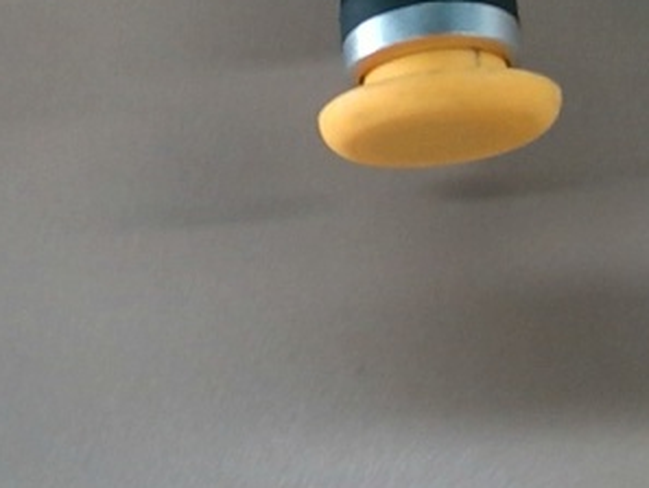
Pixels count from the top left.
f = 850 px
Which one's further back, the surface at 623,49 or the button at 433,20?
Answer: The surface at 623,49.
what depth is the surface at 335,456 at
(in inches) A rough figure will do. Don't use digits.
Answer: Seven inches.
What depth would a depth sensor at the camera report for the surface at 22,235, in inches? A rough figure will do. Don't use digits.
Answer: Eight inches.
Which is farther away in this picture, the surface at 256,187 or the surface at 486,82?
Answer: The surface at 256,187.
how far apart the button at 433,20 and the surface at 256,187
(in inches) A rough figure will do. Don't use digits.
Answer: Three inches.
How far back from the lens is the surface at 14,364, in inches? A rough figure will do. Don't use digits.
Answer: Eight inches.
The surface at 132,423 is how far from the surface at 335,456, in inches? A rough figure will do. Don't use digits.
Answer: Two inches.
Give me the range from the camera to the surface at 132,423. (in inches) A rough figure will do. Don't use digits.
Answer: Eight inches.
